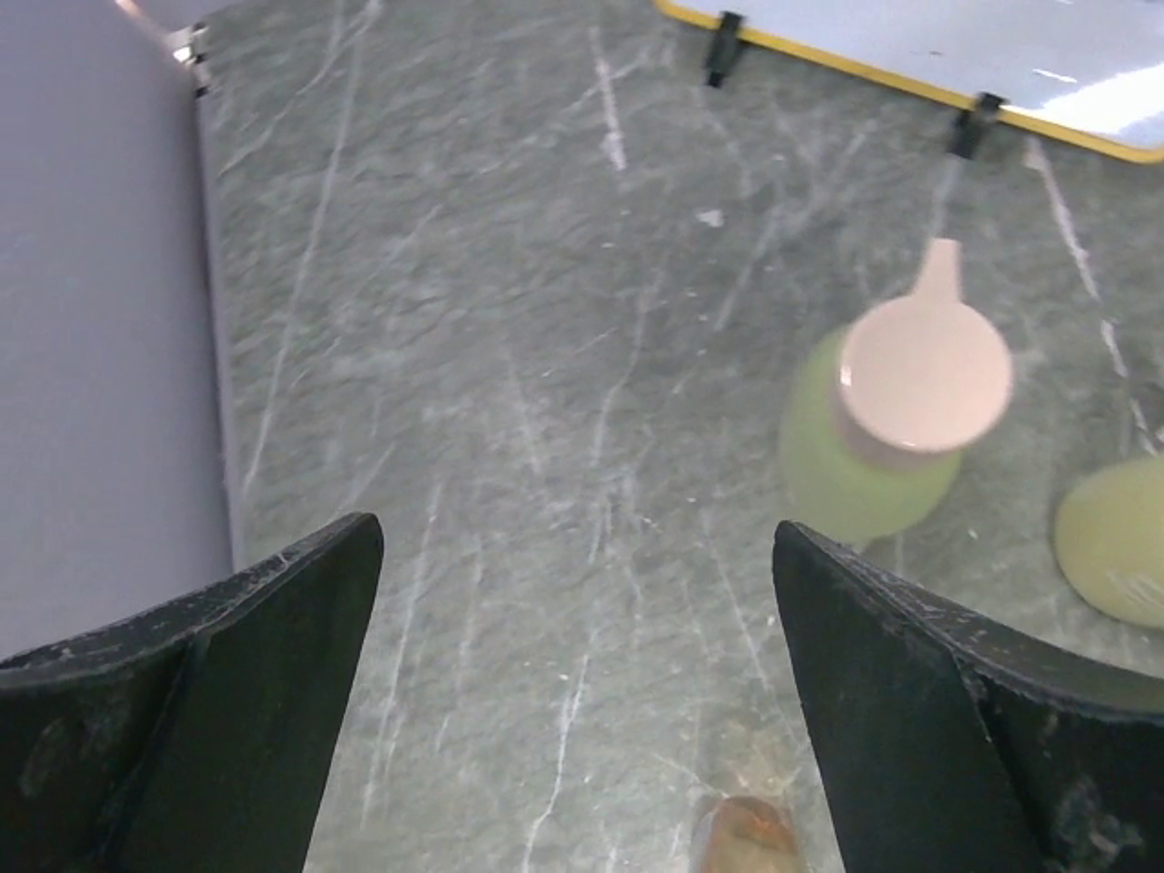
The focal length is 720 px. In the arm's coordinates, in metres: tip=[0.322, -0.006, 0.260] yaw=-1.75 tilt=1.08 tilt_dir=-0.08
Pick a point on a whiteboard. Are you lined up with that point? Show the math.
Whiteboard: at (1077, 64)
Going straight down, the gripper lands at: (674, 567)
Error right in the image ≈ 0.211 m
Error up in the image ≈ 0.244 m
Image right, in the arm's axes = (cos(yaw), sin(yaw)) = (cos(-1.75), sin(-1.75)) = (-0.178, -0.984)
Image up, in the arm's axes = (-sin(yaw), cos(yaw)) = (0.984, -0.178)
Move = error right * image right + error up * image up = 0.211 * (-0.178, -0.984) + 0.244 * (0.984, -0.178) = (0.203, -0.251) m
Goal = tip + move = (0.322, -0.006) + (0.203, -0.251) = (0.525, -0.257) m
Length of the move = sqrt(0.203^2 + (-0.251)^2) = 0.323 m
Lined up (within 0.02 m)? 0.323 >= 0.02, so no
